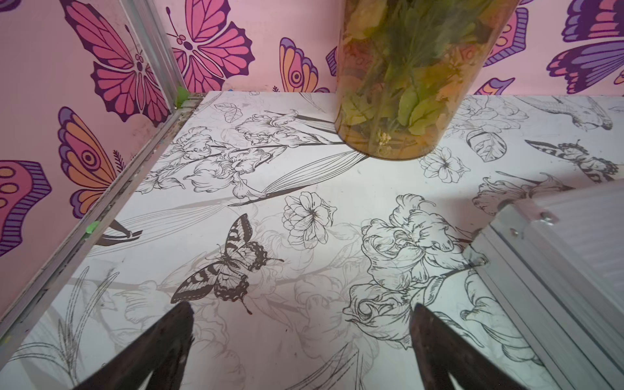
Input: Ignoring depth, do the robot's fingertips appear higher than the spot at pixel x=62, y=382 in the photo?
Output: yes
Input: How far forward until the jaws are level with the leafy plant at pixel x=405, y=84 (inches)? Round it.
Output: 7
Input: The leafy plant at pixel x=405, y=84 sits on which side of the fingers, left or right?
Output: right
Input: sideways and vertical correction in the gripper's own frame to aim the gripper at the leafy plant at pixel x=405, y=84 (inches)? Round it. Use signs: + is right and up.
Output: (4, 3)
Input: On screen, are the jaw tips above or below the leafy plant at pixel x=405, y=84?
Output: below
